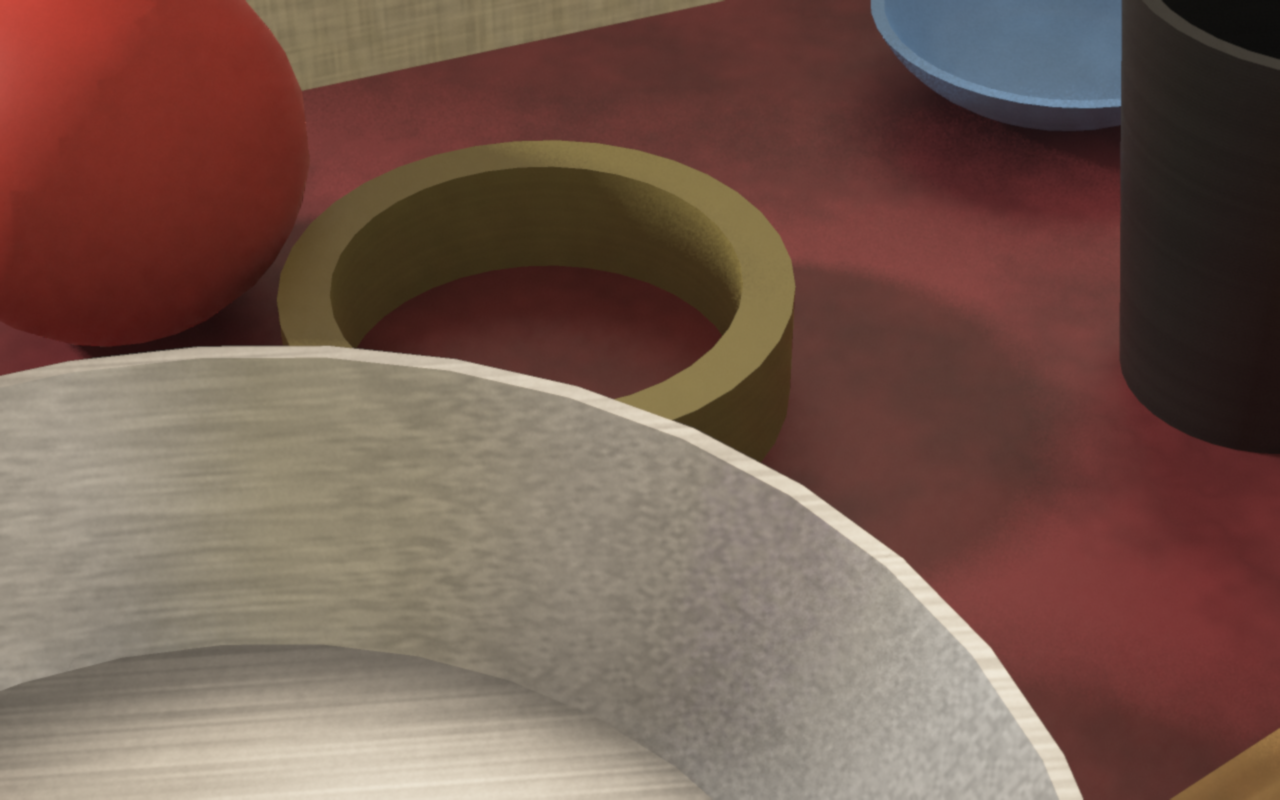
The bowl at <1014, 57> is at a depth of 51.4 centimeters.
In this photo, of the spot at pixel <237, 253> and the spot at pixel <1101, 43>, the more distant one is the spot at pixel <1101, 43>.
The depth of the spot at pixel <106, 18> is 39.7 centimeters.
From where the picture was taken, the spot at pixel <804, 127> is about 49.9 centimeters away.
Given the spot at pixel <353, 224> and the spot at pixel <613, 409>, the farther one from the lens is the spot at pixel <353, 224>.
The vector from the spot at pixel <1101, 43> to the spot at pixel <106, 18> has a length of 23.6 centimeters.
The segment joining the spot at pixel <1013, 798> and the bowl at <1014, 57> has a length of 25.6 centimeters.
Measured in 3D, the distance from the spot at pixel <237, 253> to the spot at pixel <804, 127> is 14.4 centimeters.
